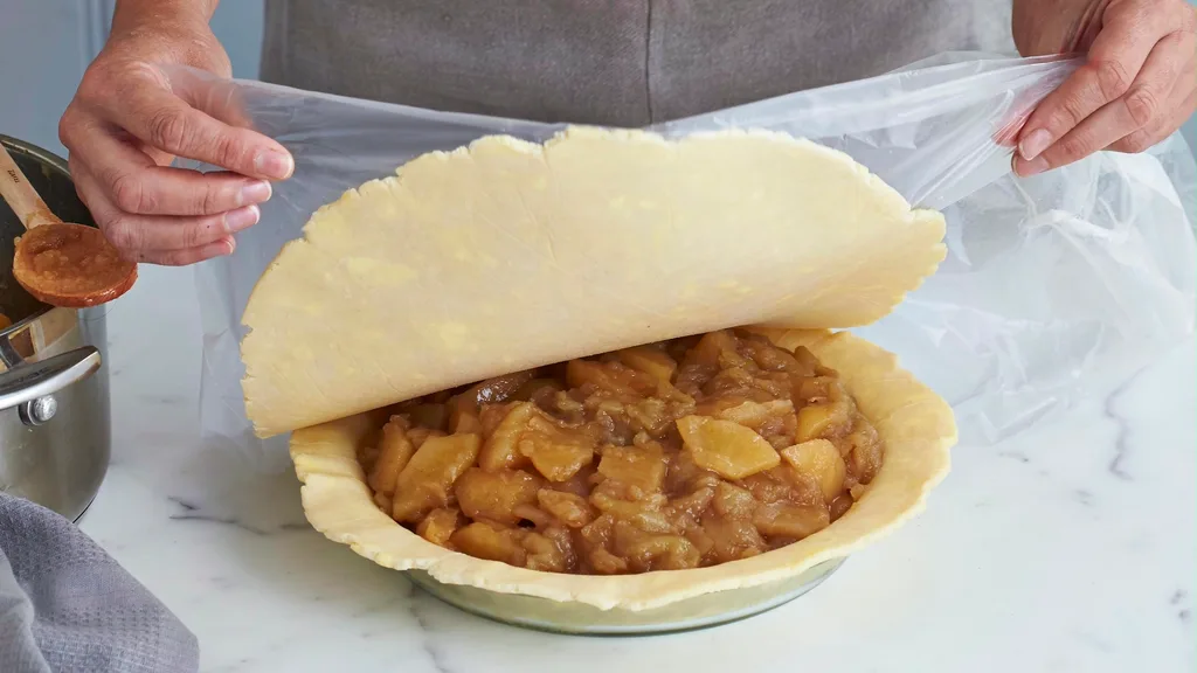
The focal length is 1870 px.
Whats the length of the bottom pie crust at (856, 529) 26.2 centimetres
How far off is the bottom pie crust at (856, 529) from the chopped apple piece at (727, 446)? 6.9 centimetres
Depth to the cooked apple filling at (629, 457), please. 79.0 centimetres
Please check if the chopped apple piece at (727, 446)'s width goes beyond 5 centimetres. no
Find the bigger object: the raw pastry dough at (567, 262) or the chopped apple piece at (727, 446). the raw pastry dough
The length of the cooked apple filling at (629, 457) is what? 21.6 centimetres
